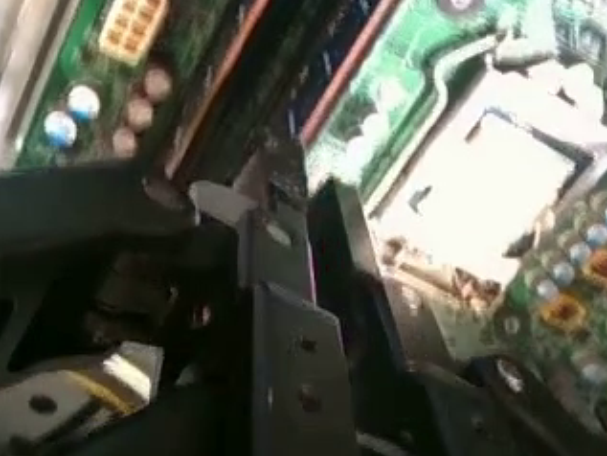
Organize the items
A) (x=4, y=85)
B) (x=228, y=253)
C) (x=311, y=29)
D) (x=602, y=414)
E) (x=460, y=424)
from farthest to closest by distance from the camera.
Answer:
(x=602, y=414), (x=4, y=85), (x=311, y=29), (x=228, y=253), (x=460, y=424)

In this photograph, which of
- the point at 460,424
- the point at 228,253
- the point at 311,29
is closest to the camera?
the point at 460,424

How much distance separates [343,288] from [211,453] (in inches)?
2.09

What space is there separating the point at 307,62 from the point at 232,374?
0.108 metres

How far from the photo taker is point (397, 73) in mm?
195

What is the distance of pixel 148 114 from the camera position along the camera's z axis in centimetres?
18.3

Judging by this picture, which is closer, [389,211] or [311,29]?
[311,29]

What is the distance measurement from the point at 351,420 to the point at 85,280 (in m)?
0.039

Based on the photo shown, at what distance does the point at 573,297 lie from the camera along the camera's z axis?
0.231 m

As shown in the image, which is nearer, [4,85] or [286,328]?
[286,328]

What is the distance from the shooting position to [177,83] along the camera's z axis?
18.3cm

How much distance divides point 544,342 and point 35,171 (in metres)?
0.189

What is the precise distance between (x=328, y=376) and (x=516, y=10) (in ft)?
0.432

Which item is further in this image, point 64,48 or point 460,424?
point 64,48

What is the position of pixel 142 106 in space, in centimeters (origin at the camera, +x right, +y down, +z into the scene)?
(-3.9, -2.9, 18.2)

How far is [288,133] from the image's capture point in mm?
169

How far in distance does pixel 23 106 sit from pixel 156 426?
0.151m

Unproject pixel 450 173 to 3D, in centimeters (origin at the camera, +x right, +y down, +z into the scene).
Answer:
(4.0, -1.5, 20.6)

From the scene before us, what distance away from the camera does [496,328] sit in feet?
0.789

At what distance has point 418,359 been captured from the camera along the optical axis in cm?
10.7

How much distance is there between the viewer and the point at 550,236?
219 mm

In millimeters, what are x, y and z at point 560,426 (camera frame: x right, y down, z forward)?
(36, 28, 109)

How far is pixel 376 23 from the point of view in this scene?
157mm
